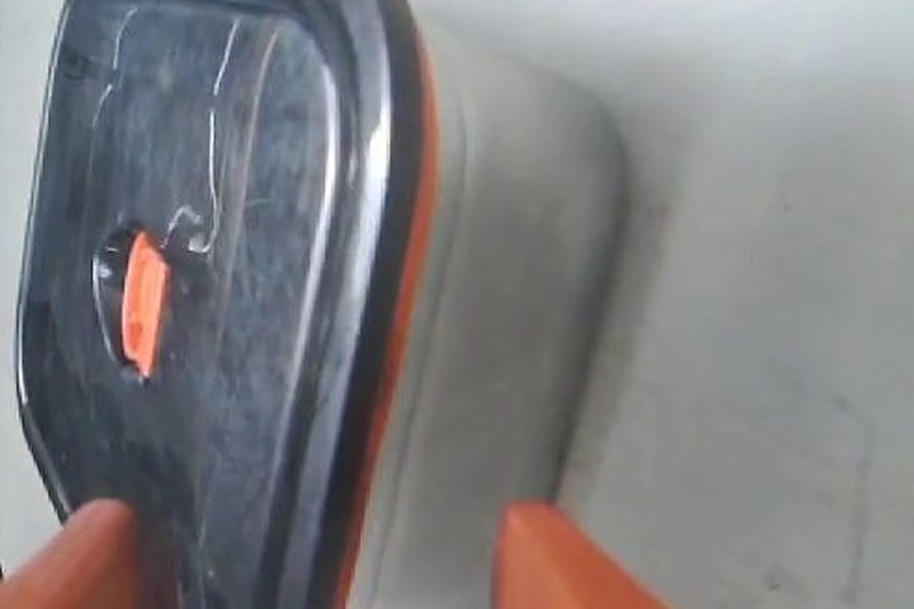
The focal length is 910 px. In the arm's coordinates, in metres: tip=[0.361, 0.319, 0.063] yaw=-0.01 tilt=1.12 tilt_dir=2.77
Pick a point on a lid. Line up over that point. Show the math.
Lid: at (225, 201)
Going straight down, the gripper lands at: (721, 513)
Gap right in the picture ≈ -0.045 m
Gap up in the picture ≈ 0.052 m
Picture right, in the arm's axes = (cos(yaw), sin(yaw)) = (cos(-0.01), sin(-0.01)) = (1.000, -0.010)
Picture up, in the arm's axes = (-sin(yaw), cos(yaw)) = (0.010, 1.000)
Move = gap right × picture right + gap up × picture up = -0.045 × (1.000, -0.010) + 0.052 × (0.010, 1.000) = (-0.044, 0.052) m
Target = tip + move = (0.361, 0.319) + (-0.044, 0.052) = (0.317, 0.371) m
Length of the move = √((-0.044)² + 0.052²) = 0.068 m
Lined up before moving (within 0.02 m)? 0.068 ≥ 0.02, so no
